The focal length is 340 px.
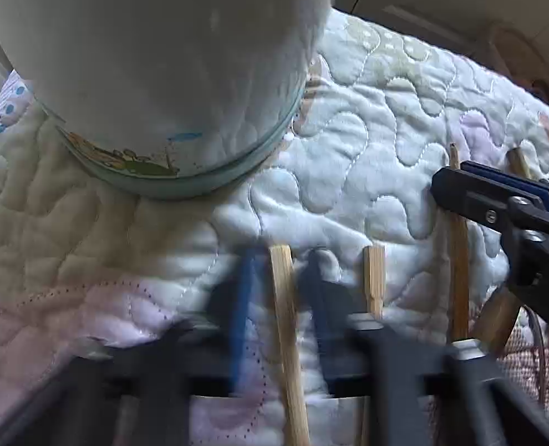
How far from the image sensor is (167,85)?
61mm

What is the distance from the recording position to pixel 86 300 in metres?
0.114

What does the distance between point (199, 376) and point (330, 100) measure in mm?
126

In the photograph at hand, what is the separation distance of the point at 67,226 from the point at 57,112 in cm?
6.2

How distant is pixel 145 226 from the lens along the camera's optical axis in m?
0.124

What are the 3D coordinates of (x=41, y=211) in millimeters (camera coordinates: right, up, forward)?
(-95, 2, 116)

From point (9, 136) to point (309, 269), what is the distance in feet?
0.470

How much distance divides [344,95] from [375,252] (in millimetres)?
73

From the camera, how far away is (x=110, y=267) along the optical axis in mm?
118

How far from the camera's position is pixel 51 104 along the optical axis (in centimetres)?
6.7

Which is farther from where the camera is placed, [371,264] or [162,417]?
[371,264]

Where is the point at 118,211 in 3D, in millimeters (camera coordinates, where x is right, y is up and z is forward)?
(-60, 3, 123)

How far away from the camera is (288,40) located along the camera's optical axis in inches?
2.63

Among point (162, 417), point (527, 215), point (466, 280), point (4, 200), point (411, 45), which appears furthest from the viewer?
point (411, 45)

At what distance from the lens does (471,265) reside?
0.471 feet

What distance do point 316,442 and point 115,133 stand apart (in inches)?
5.22

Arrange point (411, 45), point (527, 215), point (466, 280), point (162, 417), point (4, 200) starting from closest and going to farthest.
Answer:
point (162, 417) → point (527, 215) → point (4, 200) → point (466, 280) → point (411, 45)

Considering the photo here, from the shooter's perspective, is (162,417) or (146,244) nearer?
(162,417)

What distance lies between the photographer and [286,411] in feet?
0.393

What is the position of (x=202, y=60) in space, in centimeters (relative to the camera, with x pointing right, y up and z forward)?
(-1.4, 3.0, 5.8)

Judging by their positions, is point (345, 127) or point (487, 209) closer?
point (487, 209)

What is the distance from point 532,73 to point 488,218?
84.8cm

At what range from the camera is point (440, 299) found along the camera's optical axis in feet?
0.450
